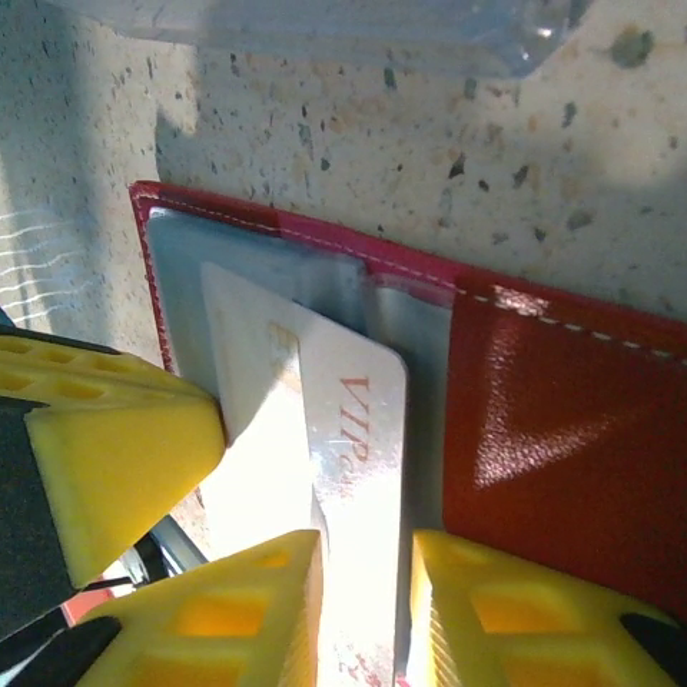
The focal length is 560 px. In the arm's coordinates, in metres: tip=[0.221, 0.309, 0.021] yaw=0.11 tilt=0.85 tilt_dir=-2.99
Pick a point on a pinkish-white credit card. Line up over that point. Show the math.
Pinkish-white credit card: pixel (312, 394)
Going straight down, the gripper lands at: (379, 547)
Offset right in the picture ≈ -0.016 m
Offset up in the picture ≈ 0.023 m
Picture right, in the arm's axes = (cos(yaw), sin(yaw)) = (cos(0.11), sin(0.11)) = (0.994, 0.110)
Picture up, in the arm's axes = (-sin(yaw), cos(yaw)) = (-0.110, 0.994)
Move = offset right * picture right + offset up * picture up = -0.016 * (0.994, 0.110) + 0.023 * (-0.110, 0.994) = (-0.018, 0.021) m
Goal = tip + move = (0.221, 0.309) + (-0.018, 0.021) = (0.203, 0.330) m
Distance to move = sqrt((-0.018)^2 + 0.021^2) = 0.028 m
Lined up before the move (within 0.02 m)? 0.028 >= 0.02, so no
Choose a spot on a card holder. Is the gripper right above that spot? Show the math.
Card holder: pixel (610, 444)
Going straight down, the gripper lands at: (379, 547)
Offset right in the picture ≈ 0.030 m
Offset up in the picture ≈ 0.035 m
Picture right, in the arm's axes = (cos(yaw), sin(yaw)) = (cos(0.11), sin(0.11)) = (0.994, 0.110)
Picture up, in the arm's axes = (-sin(yaw), cos(yaw)) = (-0.110, 0.994)
Move = offset right * picture right + offset up * picture up = 0.030 * (0.994, 0.110) + 0.035 * (-0.110, 0.994) = (0.026, 0.038) m
Goal = tip + move = (0.221, 0.309) + (0.026, 0.038) = (0.247, 0.347) m
Distance to move = sqrt(0.026^2 + 0.038^2) = 0.046 m
Lined up (within 0.02 m)? 0.046 >= 0.02, so no
